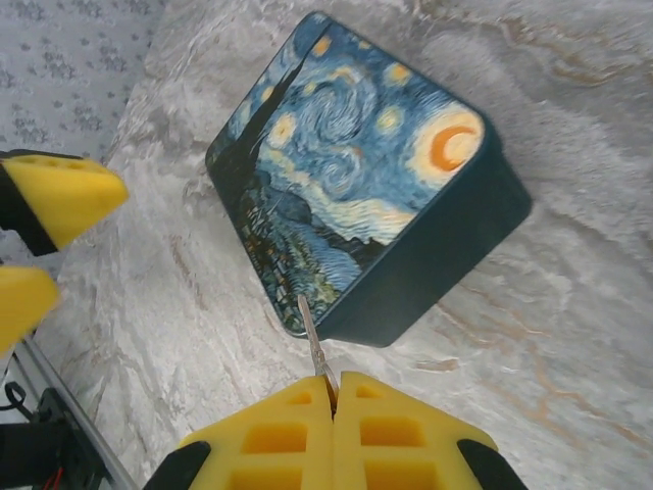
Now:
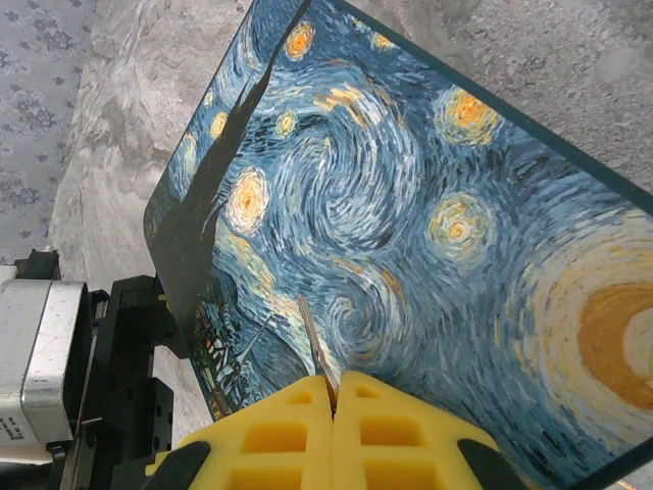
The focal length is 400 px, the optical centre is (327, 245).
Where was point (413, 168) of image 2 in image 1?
[372, 99]
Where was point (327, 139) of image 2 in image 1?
[331, 92]
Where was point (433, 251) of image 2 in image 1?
[377, 133]
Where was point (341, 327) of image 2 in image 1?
[330, 178]
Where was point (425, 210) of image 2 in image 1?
[376, 116]
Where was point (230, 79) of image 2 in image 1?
[277, 68]
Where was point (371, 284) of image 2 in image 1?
[347, 154]
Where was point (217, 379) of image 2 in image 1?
[252, 229]
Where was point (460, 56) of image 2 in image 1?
hidden
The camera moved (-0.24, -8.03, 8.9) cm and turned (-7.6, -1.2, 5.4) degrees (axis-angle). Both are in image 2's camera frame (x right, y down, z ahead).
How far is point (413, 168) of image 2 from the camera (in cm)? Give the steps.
Match in image 1: (372, 99)
Lens distortion: small
Corrected for the turn = (372, 99) rotated by (7.6, 1.2, -5.4) degrees = (366, 31)
Parallax in y = 31 - 168 = -137 px
Pixels from centre = 31 - 245 = -214 px
Depth = (focal length · move down - pixels from centre · move ahead) / parallax = (400 · (-8.03) - (-214) · 8.9) / (-137) = (-3212 - (-1904.6)) / (-137) = -1307.4 / (-137) = 9.5 cm
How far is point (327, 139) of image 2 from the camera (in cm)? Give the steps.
Match in image 1: (331, 92)
Lens distortion: small
Corrected for the turn = (331, 92) rotated by (7.6, 1.2, -5.4) degrees = (322, 28)
Parallax in y = 28 - 139 = -111 px
Pixels from centre = 28 - 245 = -217 px
Depth = (focal length · move down - pixels from centre · move ahead) / parallax = (400 · (-8.03) - (-217) · 8.9) / (-111) = (-3212 - (-1931.3)) / (-111) = -1280.7 / (-111) = 11.5 cm
